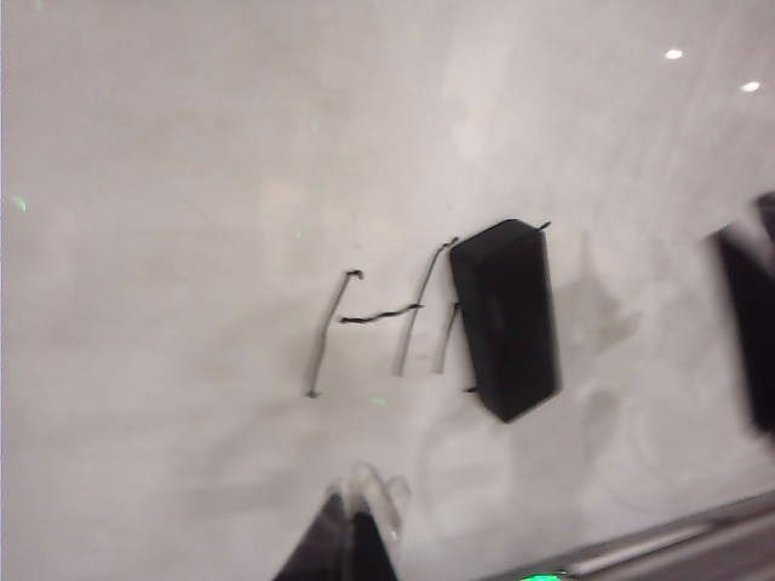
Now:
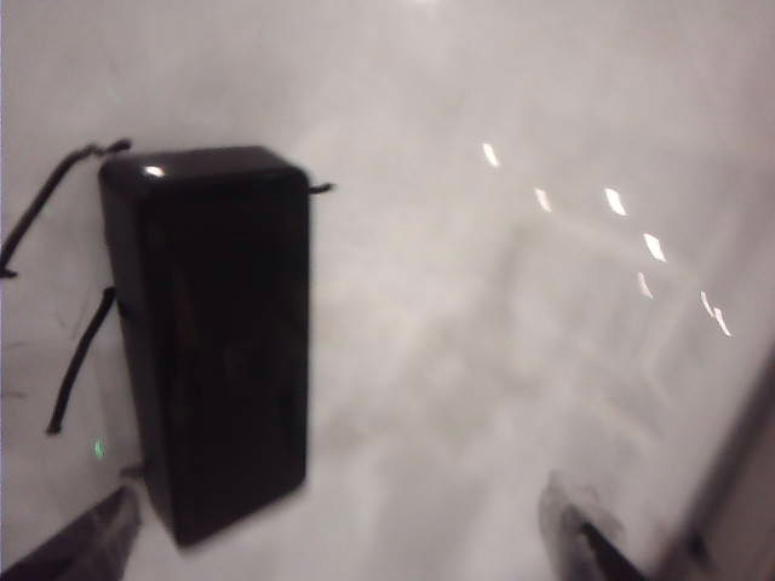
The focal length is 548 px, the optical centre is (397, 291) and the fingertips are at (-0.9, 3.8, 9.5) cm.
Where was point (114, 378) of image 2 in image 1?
[459, 344]
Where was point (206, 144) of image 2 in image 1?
[487, 226]
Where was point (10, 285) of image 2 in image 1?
[421, 310]
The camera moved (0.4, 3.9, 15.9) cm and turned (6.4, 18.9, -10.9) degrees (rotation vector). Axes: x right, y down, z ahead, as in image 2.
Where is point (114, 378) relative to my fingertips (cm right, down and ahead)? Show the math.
In image 1: (459, 344)
Lens distortion: small
Without the rotation = (459, 344) rotated by (-6.4, -18.9, 10.9) degrees = (259, 402)
Disparity in x = 259 − 114 = 145 px
Pixels from centre = 259 − 397 = -138 px
Depth = (focal length × move right − pixels from centre × move ahead) ÷ disparity = (548 × 0.4 − (-138) × 15.9) ÷ 145 = (219.2 − (-2194.2)) ÷ 145 = 2413.4 ÷ 145 = 16.6 cm
Right of the camera = (x − centre x) × depth ÷ focal length = (114 − 397) × 16.6 ÷ 548 = -8.6 cm
Down from the camera = (y − centre y) × depth ÷ focal length = (378 − 291) × 16.6 ÷ 548 = 2.6 cm
From the fingertips = (right, down, depth) − fingertips = (-8.6, 2.6, 16.6) − (-0.9, 3.8, 9.5) = (-7.7, -1.2, 7.1) cm
Between the fingers? no
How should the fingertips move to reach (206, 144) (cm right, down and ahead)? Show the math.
In image 1: (487, 226)
Lens distortion: small
Without the rotation = (487, 226) rotated by (-6.4, -18.9, 10.9) degrees = (310, 289)
Disparity in y = 289 − 144 = 145 px
Pixels from centre = 289 − 291 = -2 px
Depth = (focal length × move down − pixels from centre × move ahead) ÷ disparity = (548 × 3.9 − (-2) × 15.9) ÷ 145 = (2137.2 − (-31.8)) ÷ 145 = 2169 ÷ 145 = 15.0 cm
Right of the camera = (x − centre x) × depth ÷ focal length = (206 − 397) × 15.0 ÷ 548 = -5.2 cm
Down from the camera = (y − centre y) × depth ÷ focal length = (144 − 291) × 15.0 ÷ 548 = -4.0 cm
From the fingertips = (right, down, depth) − fingertips = (-5.2, -4.0, 15.0) − (-0.9, 3.8, 9.5) = (-4.3, -7.8, 5.5) cm
Between the fingers? no
